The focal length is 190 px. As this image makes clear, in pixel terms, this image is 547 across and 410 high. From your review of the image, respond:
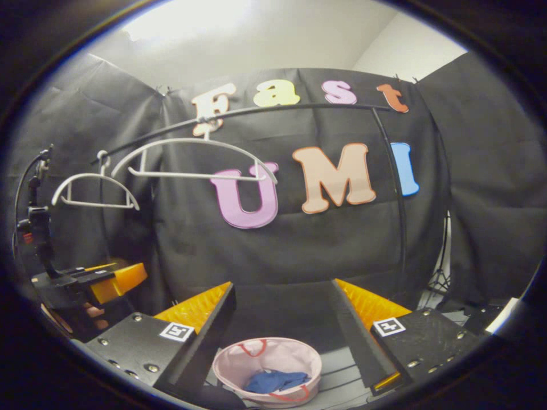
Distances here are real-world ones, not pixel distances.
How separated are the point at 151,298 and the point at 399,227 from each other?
51.07 inches

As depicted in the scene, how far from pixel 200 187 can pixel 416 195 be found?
105.9 centimetres

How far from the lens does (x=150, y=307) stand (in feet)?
2.081

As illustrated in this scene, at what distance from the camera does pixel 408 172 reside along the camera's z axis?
715 millimetres

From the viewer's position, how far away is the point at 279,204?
29.56 inches

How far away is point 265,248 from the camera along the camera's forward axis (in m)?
0.747

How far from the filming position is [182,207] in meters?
0.772

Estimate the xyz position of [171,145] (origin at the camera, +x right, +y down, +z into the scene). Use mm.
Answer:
(-473, -315, 711)

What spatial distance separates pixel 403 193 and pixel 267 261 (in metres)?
0.730

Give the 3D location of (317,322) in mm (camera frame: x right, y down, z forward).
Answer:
(215, 664, 711)

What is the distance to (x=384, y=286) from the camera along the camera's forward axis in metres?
0.713

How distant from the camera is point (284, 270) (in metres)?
0.732

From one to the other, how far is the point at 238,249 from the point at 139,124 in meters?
0.818

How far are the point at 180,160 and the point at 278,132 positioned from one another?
0.473 metres

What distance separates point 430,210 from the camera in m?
0.707

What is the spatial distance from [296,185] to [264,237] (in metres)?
0.278

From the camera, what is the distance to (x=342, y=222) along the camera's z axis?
2.425 ft

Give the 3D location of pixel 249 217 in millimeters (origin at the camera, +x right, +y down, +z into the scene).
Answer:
(-102, 61, 760)
